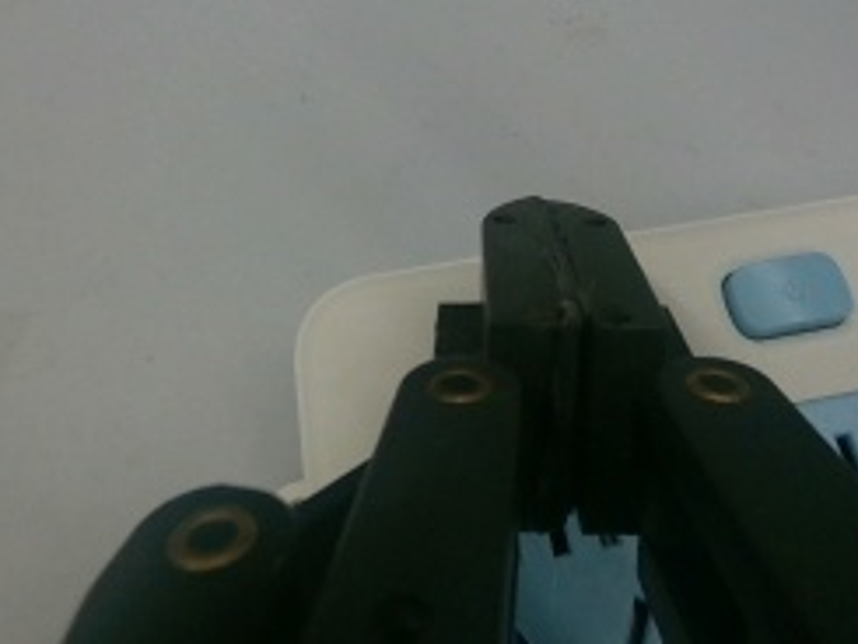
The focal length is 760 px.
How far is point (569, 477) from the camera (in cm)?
7.9
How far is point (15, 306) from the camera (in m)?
0.14
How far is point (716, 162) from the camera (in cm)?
16.2
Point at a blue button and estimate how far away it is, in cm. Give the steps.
Location: (789, 299)
Opposite edges: (725, 307), (846, 285)
Apparent size = sqrt((846 - 725)^2 + (307 - 285)^2) = 123 px
Physical size ≈ 1.9 cm
Depth = focal length * physical size / apparent size = 760 * 1.9 / 123 = 11.7 cm
